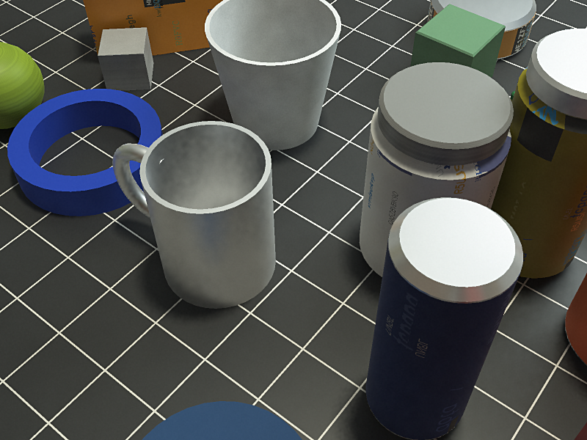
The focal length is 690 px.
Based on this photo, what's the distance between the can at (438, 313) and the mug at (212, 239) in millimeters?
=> Somewhere around 140 mm.
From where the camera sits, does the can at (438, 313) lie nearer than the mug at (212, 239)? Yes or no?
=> yes
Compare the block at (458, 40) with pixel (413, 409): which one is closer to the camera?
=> Going with pixel (413, 409).
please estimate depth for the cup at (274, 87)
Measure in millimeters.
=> I'd say 445 mm.
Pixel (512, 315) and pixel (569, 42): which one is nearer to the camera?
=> Pixel (569, 42), it seems.
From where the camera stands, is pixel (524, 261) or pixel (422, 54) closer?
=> Pixel (524, 261) is closer to the camera.
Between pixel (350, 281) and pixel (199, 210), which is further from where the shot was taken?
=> It would be pixel (350, 281).
